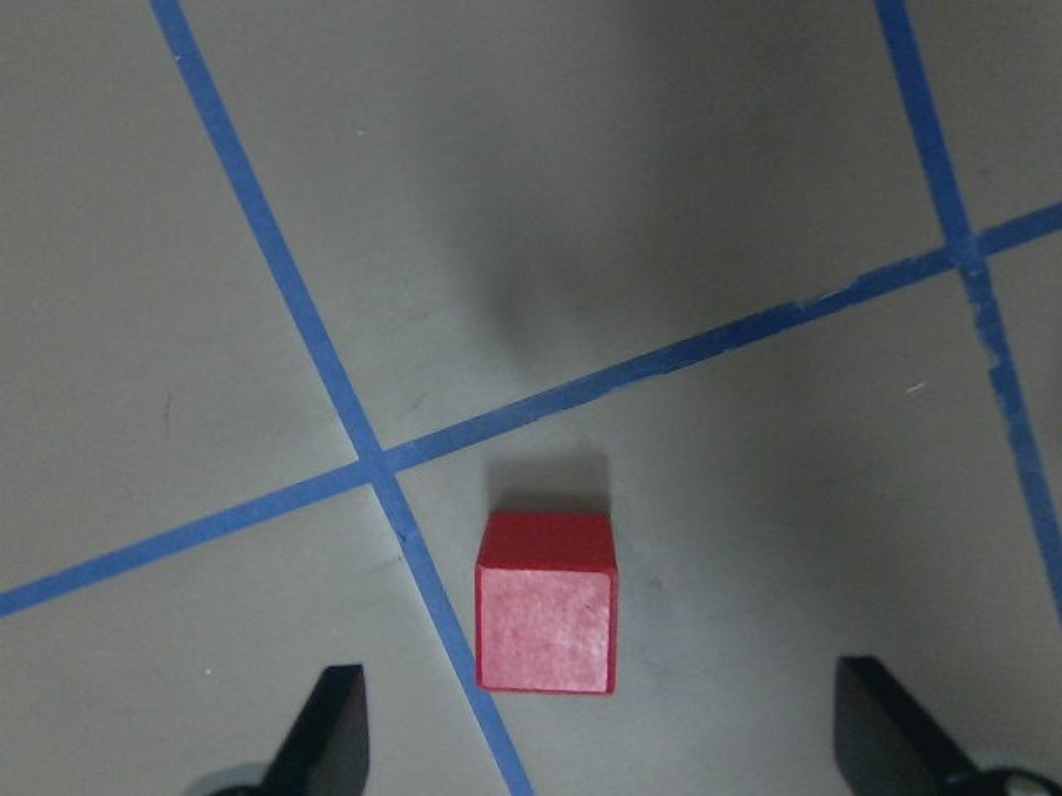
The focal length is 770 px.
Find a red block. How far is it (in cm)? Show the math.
Location: (548, 581)
Endpoints: (545, 514), (545, 692)
Size in pixels = 692 − 514 = 178 px
Actual size ≈ 6.6 cm
Distance from the camera = focal length × actual size / size in pixels = 770 × 6.6 / 178 = 28.6 cm
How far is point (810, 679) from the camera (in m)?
0.320
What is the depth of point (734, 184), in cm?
27.8
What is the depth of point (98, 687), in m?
0.334
